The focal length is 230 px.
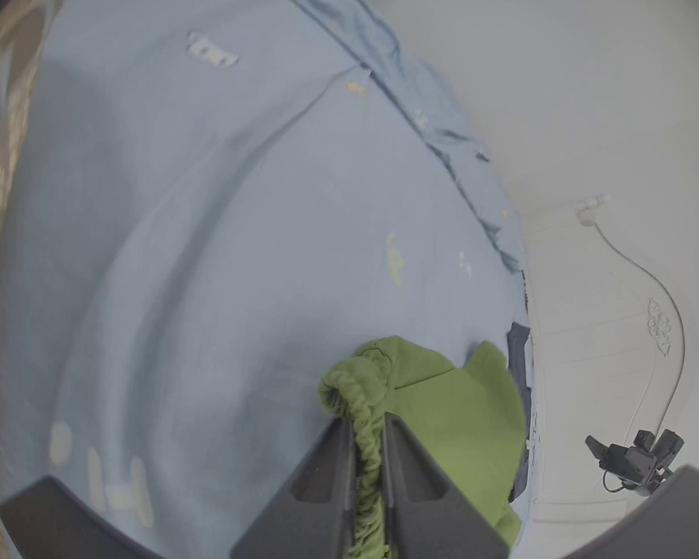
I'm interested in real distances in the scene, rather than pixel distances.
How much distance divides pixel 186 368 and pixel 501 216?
0.705 m

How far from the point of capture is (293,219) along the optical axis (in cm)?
13.6

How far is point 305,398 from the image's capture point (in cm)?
11.0

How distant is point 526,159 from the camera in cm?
119.7

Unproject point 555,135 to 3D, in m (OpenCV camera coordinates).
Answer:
(1.268, -0.943, 0.986)

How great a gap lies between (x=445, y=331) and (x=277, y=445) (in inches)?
7.90

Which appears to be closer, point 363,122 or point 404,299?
point 404,299

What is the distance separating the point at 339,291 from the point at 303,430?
0.272ft

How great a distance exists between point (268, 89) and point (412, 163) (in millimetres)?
217

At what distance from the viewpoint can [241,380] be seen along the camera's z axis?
0.298 ft

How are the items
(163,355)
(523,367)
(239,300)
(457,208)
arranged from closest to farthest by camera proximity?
(163,355) → (239,300) → (457,208) → (523,367)

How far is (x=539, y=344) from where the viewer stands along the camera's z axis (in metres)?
0.751

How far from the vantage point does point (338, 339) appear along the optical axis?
0.444 feet

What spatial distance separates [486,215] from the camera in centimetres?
52.8

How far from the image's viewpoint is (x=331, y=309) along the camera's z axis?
0.453 feet

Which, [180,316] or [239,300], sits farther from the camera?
[239,300]

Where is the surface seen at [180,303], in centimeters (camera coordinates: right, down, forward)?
(-6.8, 0.9, 8.1)

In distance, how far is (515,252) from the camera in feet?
2.065

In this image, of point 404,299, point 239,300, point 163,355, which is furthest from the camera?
point 404,299

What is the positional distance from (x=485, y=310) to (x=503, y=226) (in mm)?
341

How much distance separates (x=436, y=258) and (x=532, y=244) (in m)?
1.110

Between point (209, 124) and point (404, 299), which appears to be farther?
point (404, 299)

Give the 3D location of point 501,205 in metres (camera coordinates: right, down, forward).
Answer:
(0.422, -0.215, 0.554)
